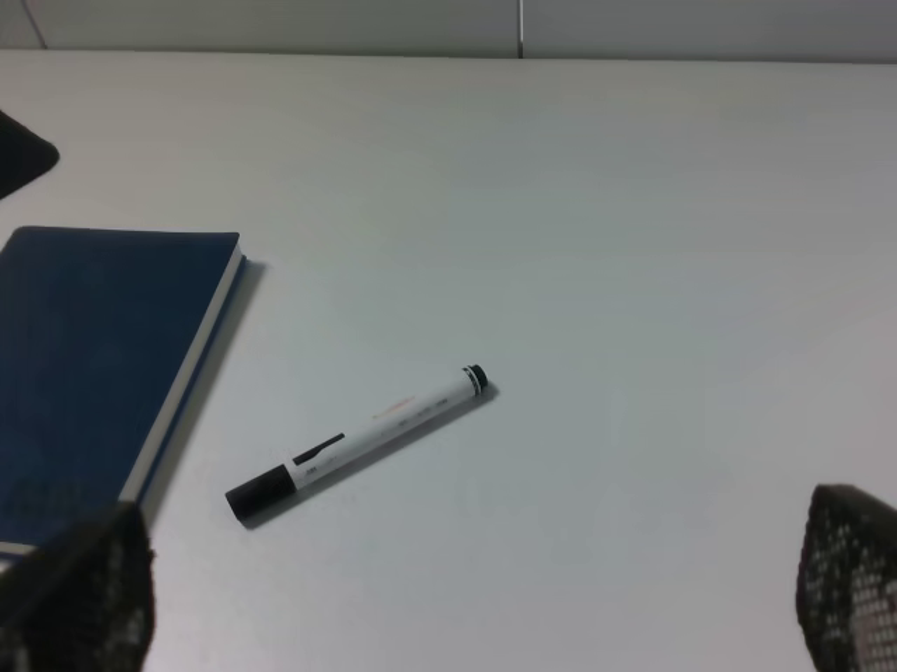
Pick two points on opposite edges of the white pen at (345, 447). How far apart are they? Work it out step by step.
Real span: about 14.2 cm
Opposite edges: (233, 507), (484, 374)
Apparent span = sqrt((484 - 233)^2 + (507 - 374)^2) = 284 px
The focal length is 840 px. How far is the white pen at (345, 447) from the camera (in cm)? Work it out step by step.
Depth = focal length * real span / apparent span = 840 * 14.2 / 284 = 42.0 cm
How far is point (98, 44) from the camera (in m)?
0.737
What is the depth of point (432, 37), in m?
0.677
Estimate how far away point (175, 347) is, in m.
0.463
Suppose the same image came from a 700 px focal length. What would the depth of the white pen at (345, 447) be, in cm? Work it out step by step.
Depth = focal length * real span / apparent span = 700 * 14.2 / 284 = 35.0 cm
